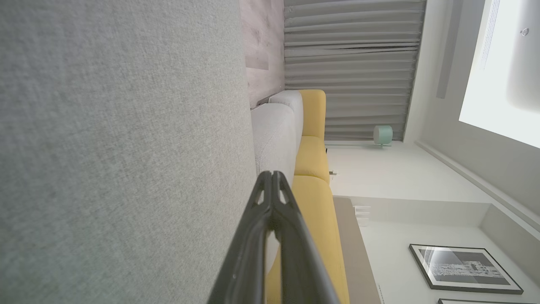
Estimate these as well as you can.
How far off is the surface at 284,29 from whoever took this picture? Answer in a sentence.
The range from the camera to the surface at 284,29 is 318.3 centimeters.
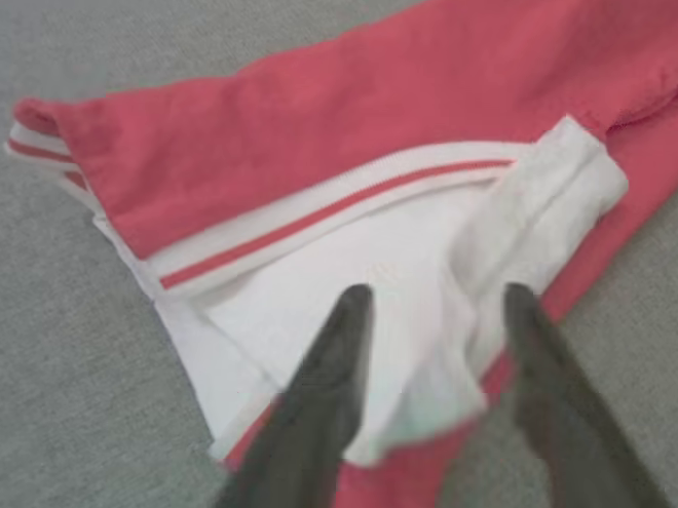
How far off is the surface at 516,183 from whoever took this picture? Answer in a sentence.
The range from the camera to the surface at 516,183 is 16.4 centimeters.
